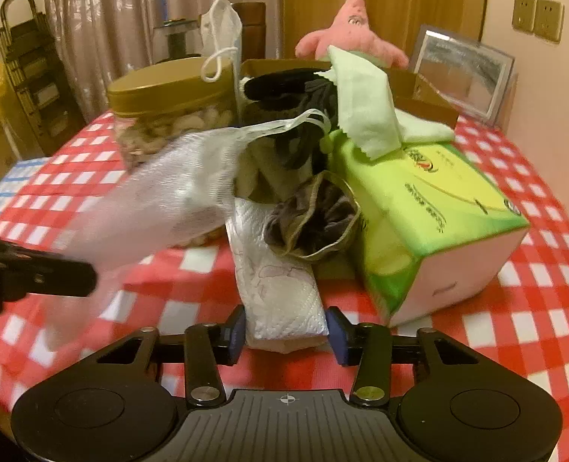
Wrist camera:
In this photo, does pixel <68, 95> lie less than 60 cm from the point the shot was taken from? Yes or no? no
how far away is pixel <232, 57> from pixel <127, 165>
Tell me briefly. Around 10.5 cm, point to point.
the depth at pixel <232, 57>? Tell me briefly. The camera is 15.1 cm from pixel <232, 57>.
How far off is pixel <209, 359> from whoever took this picture? Tell me briefly. 7.6 cm.
I'd like the distance from the camera to pixel <104, 266>. Tell me briefly. Around 12.7 cm.
